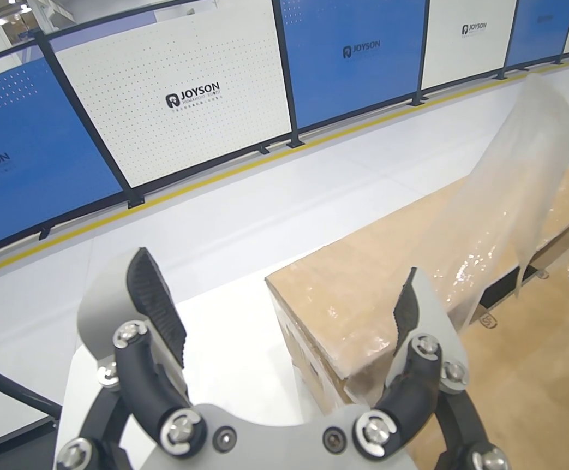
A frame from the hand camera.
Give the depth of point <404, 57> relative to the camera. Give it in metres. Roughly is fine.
Approx. 2.5 meters
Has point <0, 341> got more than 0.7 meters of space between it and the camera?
Yes
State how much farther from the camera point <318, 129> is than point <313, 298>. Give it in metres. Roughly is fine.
Approx. 2.5 meters
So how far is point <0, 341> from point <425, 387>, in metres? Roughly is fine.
Approx. 2.0 meters
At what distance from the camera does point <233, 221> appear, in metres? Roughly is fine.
Approx. 1.7 meters
